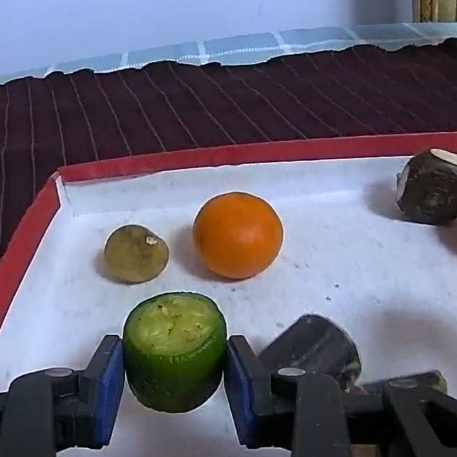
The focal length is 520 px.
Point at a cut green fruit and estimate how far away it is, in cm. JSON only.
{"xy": [172, 339], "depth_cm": 14.3}
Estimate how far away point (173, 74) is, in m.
0.49
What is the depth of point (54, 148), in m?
0.40
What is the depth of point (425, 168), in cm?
24.4
